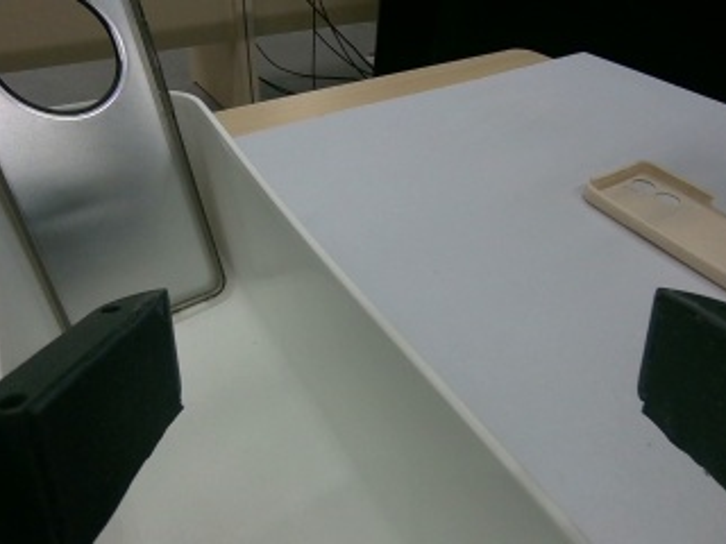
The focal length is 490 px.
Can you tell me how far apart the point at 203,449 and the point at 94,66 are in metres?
2.548

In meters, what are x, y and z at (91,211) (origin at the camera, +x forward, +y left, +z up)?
(0.228, 0.126, 0.028)

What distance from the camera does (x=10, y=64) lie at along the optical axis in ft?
4.345

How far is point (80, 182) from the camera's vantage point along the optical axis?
22.2 centimetres

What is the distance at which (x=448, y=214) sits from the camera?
1.121ft

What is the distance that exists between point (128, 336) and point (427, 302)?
0.688 feet

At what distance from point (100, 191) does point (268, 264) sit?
91 millimetres

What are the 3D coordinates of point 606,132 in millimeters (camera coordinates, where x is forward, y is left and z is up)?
(455, -228, 130)

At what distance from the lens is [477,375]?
0.782ft

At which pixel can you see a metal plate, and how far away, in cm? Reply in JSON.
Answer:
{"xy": [82, 171], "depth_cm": 22.2}

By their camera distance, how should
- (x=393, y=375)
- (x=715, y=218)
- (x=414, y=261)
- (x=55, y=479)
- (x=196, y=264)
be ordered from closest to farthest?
(x=55, y=479) < (x=393, y=375) < (x=196, y=264) < (x=414, y=261) < (x=715, y=218)

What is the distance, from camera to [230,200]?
22.8cm

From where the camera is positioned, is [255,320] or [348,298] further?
[255,320]

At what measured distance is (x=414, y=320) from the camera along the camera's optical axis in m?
0.263

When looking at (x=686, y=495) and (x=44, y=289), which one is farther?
(x=44, y=289)

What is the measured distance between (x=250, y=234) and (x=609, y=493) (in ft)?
0.602

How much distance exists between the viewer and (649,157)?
0.423 m

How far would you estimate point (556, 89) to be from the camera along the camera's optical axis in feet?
1.736
